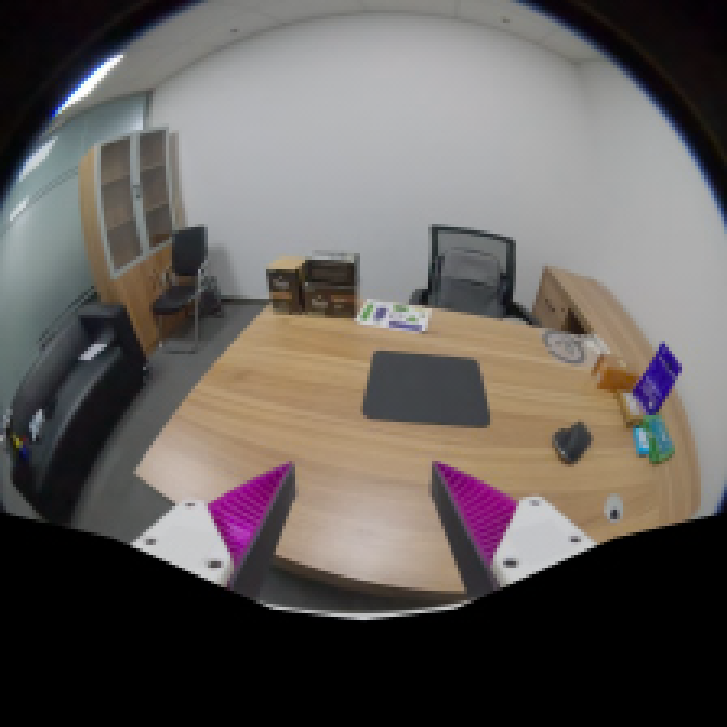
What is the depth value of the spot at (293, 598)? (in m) roughly 0.727m
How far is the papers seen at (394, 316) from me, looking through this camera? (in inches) roughly 32.1in
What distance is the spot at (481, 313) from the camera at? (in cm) roughly 112.0cm
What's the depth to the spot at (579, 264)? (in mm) roughly 1471mm
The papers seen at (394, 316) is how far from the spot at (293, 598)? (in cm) roughly 105.4cm
